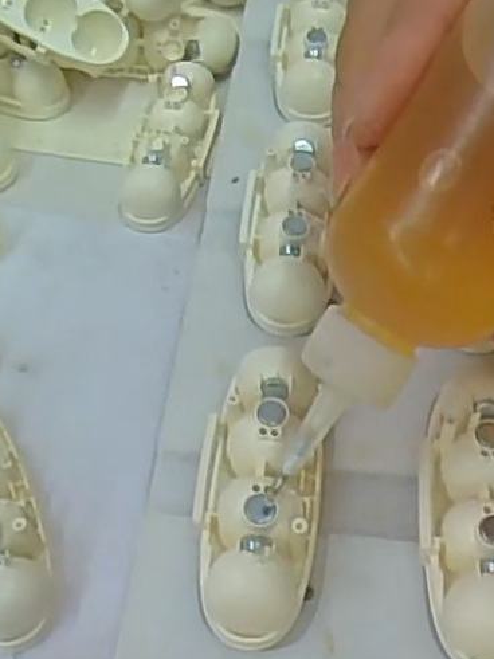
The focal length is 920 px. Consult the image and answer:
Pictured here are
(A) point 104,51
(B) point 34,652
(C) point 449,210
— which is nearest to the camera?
(C) point 449,210

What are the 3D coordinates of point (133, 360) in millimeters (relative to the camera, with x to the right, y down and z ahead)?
(-30, 8, 245)

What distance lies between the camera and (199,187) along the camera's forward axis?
10.95 inches

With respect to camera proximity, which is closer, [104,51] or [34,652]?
[34,652]

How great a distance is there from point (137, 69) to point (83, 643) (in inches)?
7.22

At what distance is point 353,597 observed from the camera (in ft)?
0.61

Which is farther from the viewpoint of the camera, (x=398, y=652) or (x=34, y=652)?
(x=34, y=652)

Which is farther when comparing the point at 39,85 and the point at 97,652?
the point at 39,85

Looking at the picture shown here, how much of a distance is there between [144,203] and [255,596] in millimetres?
128

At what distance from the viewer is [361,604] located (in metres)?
0.19

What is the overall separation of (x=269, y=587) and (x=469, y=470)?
48 millimetres

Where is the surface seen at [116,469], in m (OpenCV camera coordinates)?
(-0.032, 0.034, 0.228)

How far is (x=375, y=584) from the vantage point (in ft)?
0.62

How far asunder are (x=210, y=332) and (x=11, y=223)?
0.275 feet

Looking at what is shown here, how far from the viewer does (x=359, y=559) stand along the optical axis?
7.55 inches

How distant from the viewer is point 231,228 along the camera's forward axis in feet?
0.80

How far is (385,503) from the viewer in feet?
0.66

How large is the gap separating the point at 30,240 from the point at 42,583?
106 mm

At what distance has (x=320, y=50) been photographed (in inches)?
10.27

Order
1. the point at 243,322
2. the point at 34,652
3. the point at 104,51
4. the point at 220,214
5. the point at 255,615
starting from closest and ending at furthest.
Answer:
the point at 255,615 → the point at 34,652 → the point at 243,322 → the point at 220,214 → the point at 104,51

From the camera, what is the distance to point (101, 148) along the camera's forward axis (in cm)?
29.0

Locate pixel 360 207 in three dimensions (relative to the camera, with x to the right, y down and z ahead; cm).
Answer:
(2.0, -2.2, 16.4)
